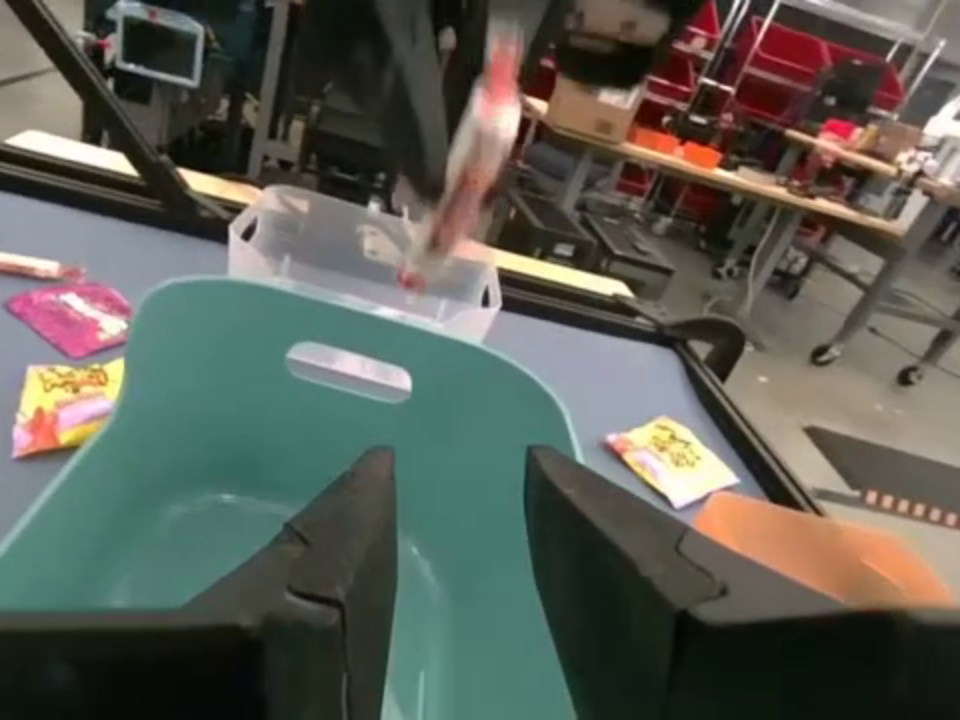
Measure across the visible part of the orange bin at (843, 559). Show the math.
Actual span ≈ 13.7 cm
Opposite edges: (697, 525), (949, 590)
Span in pixels = √((949 − 697)² + (590 − 525)²) = 260 px
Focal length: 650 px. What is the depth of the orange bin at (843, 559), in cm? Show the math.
Depth = focal length × actual span ÷ span in pixels = 650 × 13.7 ÷ 260 = 34.2 cm
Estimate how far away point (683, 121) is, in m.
3.09
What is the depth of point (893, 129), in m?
3.21
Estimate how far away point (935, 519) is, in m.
2.23
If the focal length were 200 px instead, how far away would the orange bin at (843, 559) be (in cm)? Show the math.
Depth = focal length × actual span ÷ span in pixels = 200 × 13.7 ÷ 260 = 10.5 cm
